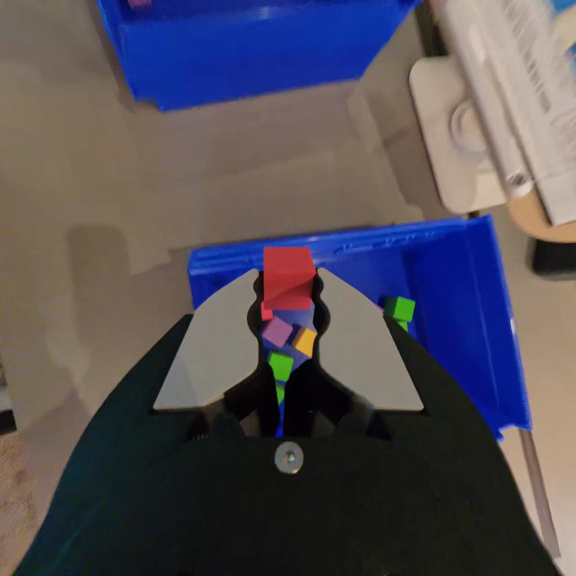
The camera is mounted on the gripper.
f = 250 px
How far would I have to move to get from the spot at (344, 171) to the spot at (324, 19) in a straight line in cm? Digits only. 14.1
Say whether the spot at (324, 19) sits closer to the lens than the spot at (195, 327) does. no
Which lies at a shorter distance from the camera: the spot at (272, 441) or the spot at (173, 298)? spot at (272, 441)
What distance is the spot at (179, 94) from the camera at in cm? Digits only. 25.9
